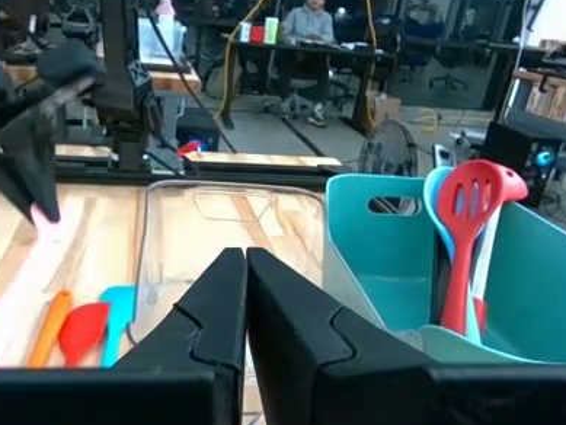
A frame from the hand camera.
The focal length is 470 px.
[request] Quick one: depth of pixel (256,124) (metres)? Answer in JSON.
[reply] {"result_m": 3.89}
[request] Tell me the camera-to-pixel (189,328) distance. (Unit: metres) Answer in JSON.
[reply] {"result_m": 0.07}
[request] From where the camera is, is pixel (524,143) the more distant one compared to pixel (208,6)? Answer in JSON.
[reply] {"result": false}
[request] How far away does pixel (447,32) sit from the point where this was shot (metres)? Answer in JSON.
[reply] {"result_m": 4.40}
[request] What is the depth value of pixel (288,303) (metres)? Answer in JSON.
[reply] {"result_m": 0.08}
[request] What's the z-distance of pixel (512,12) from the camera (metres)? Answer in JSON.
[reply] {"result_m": 4.39}
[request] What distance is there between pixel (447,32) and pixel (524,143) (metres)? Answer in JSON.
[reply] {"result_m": 1.87}
